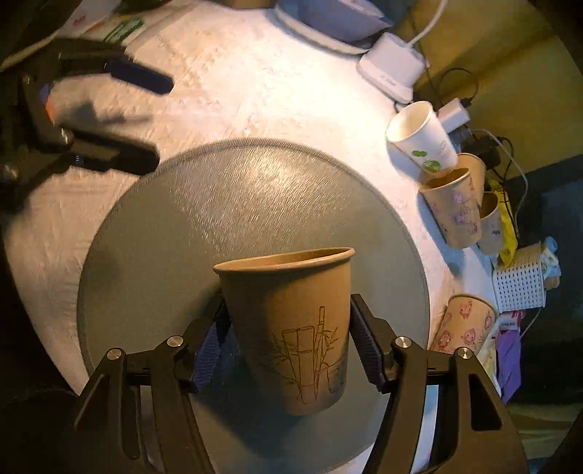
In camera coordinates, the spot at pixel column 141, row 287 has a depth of 0.121 meters.
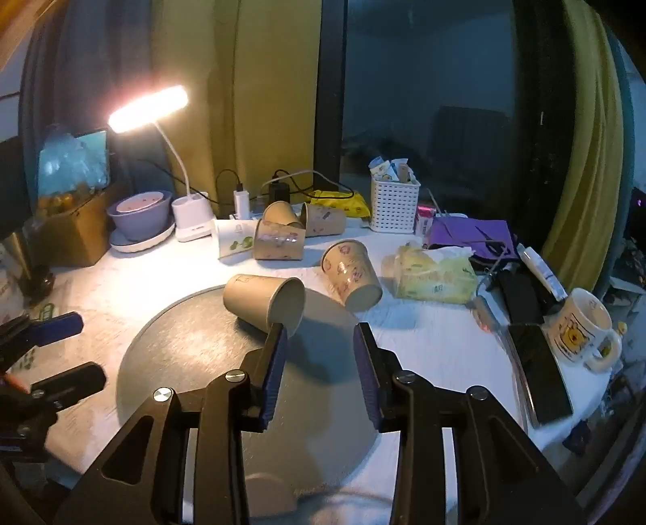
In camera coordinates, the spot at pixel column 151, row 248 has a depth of 0.450 meters.
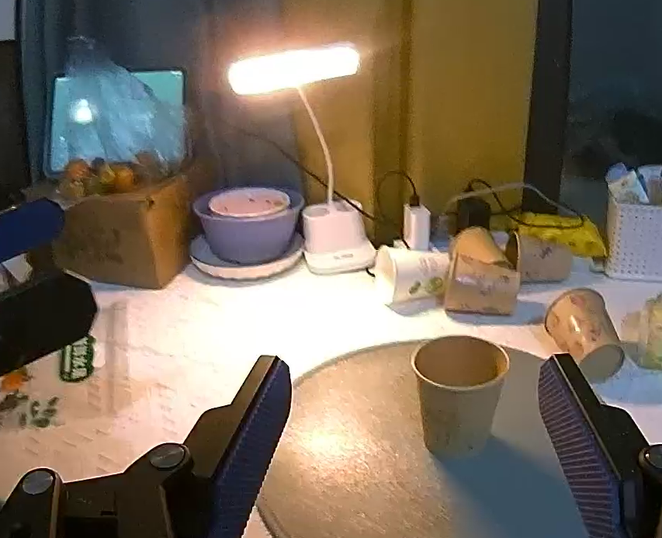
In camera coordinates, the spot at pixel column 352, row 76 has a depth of 0.625 meters.
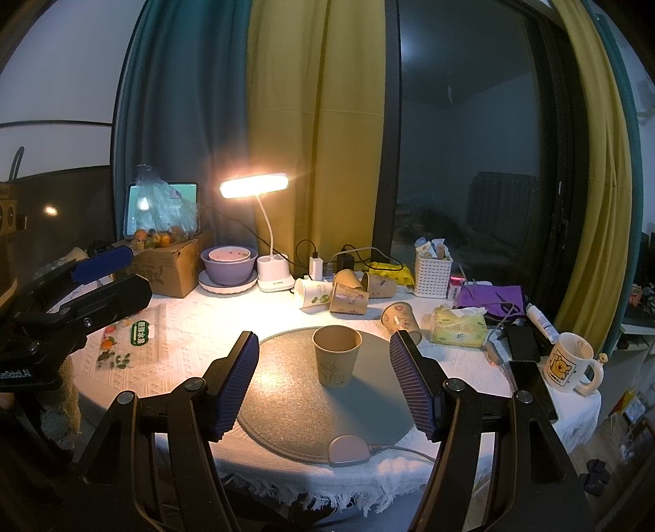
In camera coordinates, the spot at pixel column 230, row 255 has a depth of 0.708 meters.
